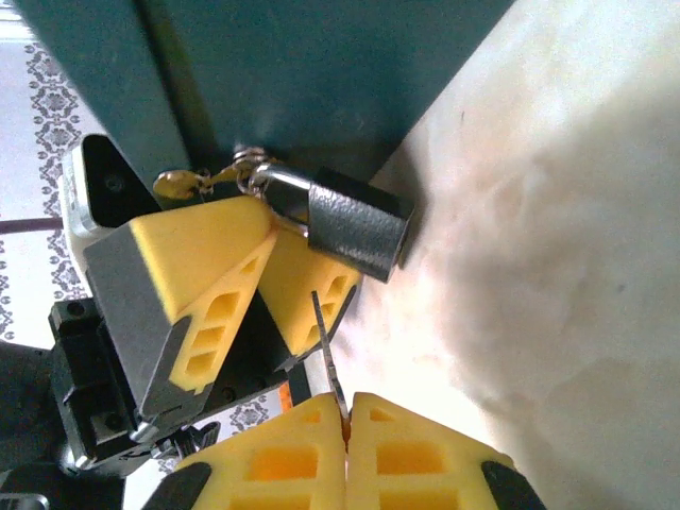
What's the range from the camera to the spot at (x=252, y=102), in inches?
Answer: 3.5 inches.
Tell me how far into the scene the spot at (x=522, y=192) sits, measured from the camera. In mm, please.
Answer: 73 millimetres.
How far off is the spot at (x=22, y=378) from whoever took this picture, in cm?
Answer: 18.5 centimetres.
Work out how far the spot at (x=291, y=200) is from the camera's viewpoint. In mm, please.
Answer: 124 millimetres.
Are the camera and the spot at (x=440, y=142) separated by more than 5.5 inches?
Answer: No.
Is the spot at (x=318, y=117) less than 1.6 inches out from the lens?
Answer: No.
